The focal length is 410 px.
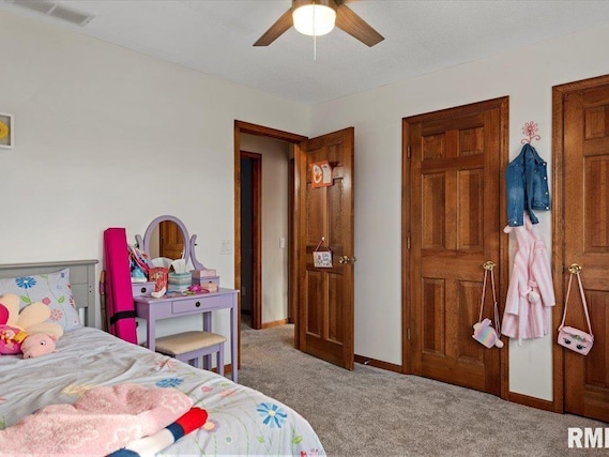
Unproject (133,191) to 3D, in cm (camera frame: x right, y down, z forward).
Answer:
(-123, -27, 298)

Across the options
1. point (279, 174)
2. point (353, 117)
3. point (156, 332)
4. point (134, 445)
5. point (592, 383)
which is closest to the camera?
point (134, 445)

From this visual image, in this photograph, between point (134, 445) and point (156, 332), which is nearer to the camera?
point (134, 445)

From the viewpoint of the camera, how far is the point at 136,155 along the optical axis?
3.01 m

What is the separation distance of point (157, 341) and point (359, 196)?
6.96ft

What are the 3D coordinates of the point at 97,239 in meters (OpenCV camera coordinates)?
(-1.40, 0.07, 2.80)

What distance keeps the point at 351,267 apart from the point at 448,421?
4.67ft

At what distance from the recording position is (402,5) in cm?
233

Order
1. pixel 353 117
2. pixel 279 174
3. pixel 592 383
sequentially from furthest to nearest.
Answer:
pixel 279 174 > pixel 353 117 > pixel 592 383

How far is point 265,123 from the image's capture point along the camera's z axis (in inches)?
153

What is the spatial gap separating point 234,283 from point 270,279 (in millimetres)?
1705

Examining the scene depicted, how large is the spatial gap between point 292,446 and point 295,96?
334cm

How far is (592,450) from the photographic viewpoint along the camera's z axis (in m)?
2.24

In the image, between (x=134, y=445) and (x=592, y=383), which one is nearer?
(x=134, y=445)

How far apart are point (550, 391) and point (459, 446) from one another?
926 mm

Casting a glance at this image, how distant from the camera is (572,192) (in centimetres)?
267

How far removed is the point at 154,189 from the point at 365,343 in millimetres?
2269

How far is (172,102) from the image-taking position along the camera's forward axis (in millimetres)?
3206

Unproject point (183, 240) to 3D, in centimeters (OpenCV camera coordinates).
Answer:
(-95, 9, 326)

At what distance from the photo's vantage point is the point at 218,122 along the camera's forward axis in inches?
138

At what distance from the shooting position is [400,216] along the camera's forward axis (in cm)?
352

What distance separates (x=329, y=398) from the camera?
2.94 meters

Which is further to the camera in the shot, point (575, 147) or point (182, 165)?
point (182, 165)
